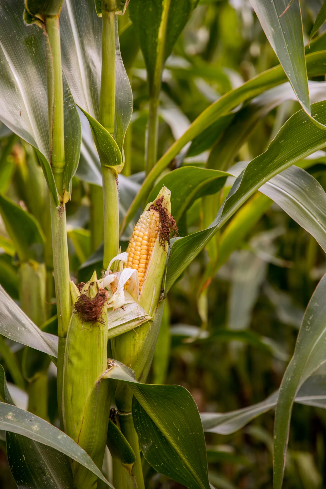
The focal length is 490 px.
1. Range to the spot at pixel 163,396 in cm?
It's about 56.5 centimeters away.
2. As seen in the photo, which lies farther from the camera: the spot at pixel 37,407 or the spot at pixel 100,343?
It would be the spot at pixel 37,407.
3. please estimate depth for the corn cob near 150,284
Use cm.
About 58.4 centimeters from the camera.
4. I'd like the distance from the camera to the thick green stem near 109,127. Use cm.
Somewhere near 58.1 centimeters.
